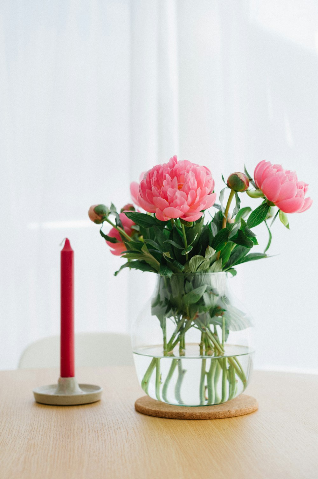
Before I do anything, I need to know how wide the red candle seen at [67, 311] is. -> 2.0 cm.
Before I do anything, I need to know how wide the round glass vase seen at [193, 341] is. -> 19.1 cm.
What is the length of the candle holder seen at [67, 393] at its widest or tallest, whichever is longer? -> 11.0 cm.
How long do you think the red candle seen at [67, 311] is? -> 22.4 cm.
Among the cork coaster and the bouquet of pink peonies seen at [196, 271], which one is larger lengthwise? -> The bouquet of pink peonies.
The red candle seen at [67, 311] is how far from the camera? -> 118.9 cm.
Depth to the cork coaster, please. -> 108.3 cm.
